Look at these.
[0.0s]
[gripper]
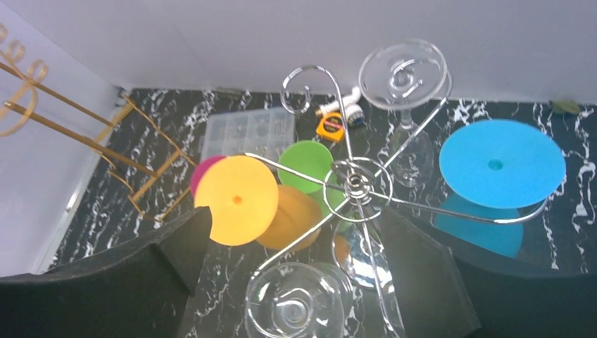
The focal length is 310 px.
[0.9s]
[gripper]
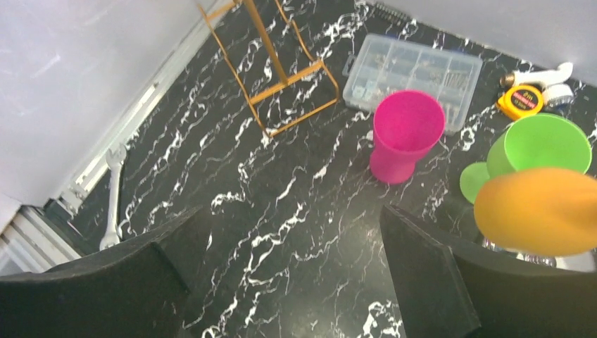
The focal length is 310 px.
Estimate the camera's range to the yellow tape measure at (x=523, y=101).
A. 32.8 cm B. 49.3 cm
B
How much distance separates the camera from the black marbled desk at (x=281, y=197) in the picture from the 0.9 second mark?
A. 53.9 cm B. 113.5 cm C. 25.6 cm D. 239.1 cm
A
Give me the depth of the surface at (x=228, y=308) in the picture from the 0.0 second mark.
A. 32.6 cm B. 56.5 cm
B
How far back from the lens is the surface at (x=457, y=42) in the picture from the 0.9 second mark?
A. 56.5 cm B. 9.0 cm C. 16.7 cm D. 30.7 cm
A
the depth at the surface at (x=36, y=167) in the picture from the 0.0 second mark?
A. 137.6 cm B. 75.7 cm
B
